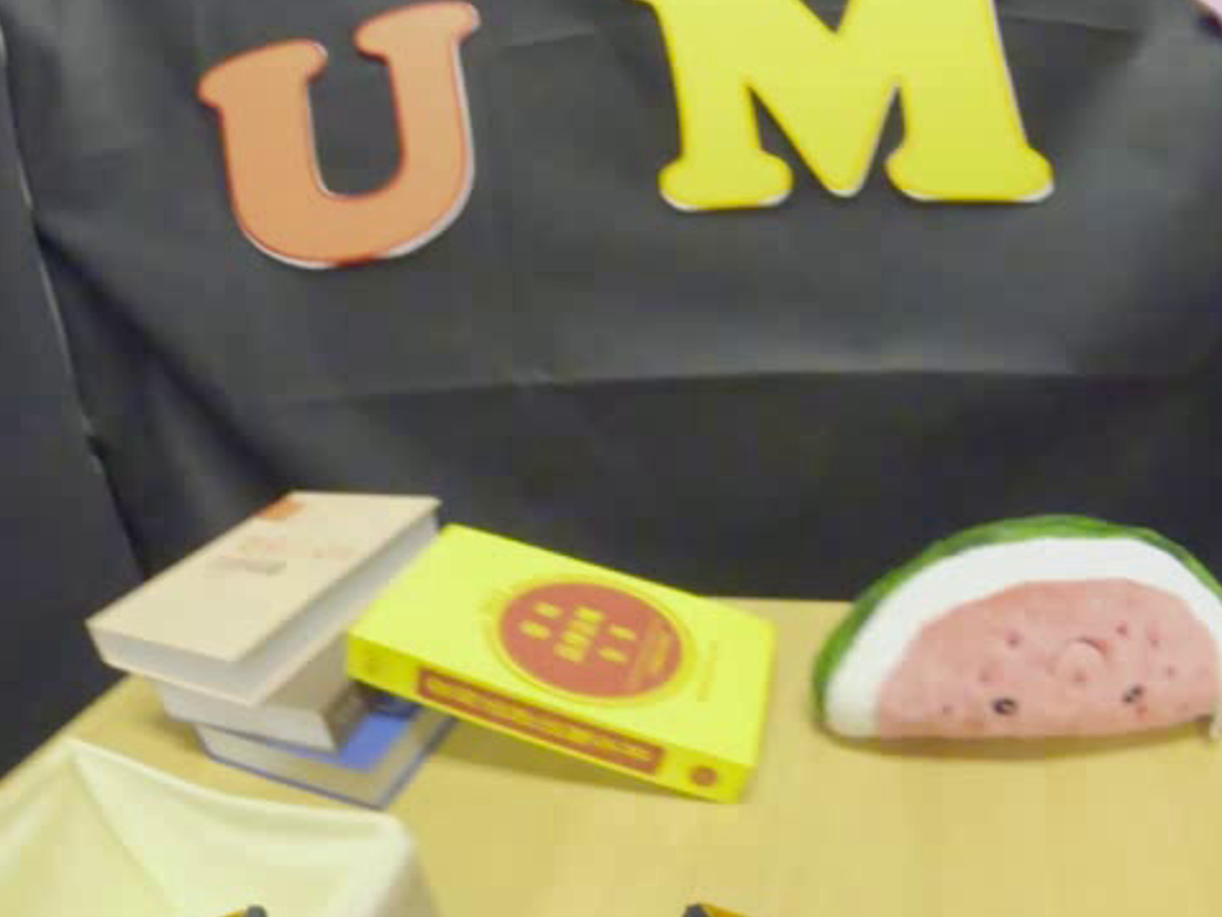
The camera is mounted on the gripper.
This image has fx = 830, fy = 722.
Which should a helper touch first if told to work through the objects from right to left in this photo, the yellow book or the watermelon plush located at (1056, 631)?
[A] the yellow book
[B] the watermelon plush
B
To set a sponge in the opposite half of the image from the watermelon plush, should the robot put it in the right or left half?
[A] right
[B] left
B
